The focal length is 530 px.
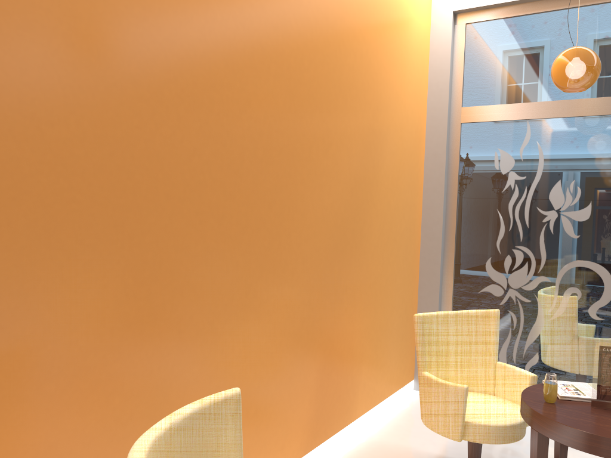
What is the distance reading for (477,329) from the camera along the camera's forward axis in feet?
11.8

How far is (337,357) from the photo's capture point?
361 cm

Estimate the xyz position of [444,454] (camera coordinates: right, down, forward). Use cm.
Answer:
(96, 155, 363)

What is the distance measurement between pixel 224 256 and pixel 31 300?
3.17 ft

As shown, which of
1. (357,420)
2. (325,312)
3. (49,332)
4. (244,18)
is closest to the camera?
(49,332)

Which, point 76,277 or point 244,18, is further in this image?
point 244,18

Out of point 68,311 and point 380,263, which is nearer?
point 68,311

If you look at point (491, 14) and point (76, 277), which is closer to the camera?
point (76, 277)

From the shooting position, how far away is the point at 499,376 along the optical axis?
3478mm

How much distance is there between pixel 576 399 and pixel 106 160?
2585 millimetres

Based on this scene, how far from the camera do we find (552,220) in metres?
4.44

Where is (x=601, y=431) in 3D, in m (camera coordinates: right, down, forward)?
(1.33, 0.91, 2.38)

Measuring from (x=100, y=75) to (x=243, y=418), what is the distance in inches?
70.7

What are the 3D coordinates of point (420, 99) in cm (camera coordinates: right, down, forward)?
(103, -117, 475)

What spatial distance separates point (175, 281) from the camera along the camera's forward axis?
7.47 ft

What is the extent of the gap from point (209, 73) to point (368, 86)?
5.61 ft

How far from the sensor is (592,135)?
4.28 meters

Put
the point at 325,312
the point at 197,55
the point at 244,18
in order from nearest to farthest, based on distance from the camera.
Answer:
the point at 197,55 → the point at 244,18 → the point at 325,312

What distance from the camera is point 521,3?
14.9 feet

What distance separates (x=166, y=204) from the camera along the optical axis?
2.21 metres

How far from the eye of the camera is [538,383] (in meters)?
4.49

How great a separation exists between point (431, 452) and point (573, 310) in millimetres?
1748

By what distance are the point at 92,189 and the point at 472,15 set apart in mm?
4070
